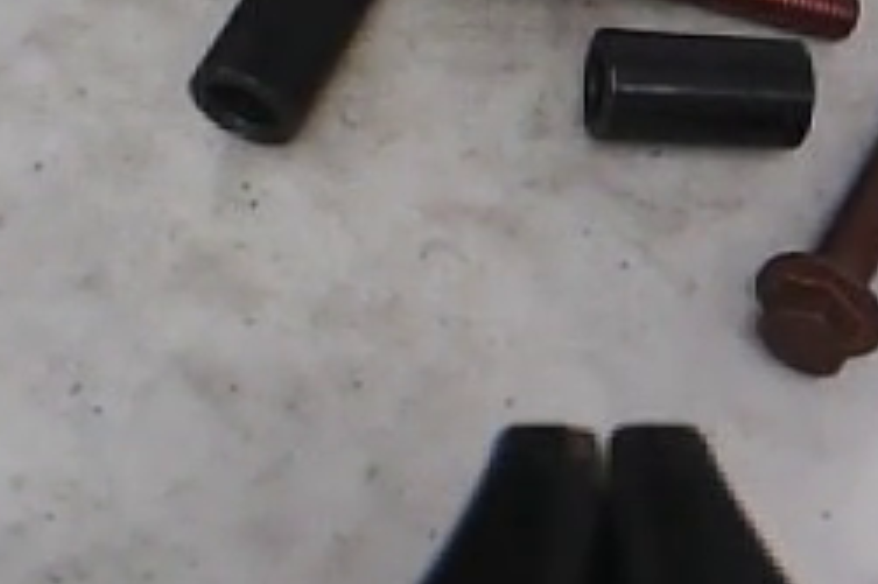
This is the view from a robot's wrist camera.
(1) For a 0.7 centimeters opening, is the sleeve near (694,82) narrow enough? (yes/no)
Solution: no
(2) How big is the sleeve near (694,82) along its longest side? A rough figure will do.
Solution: about 4 centimeters
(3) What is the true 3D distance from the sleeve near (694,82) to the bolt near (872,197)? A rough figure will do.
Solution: about 3 centimeters
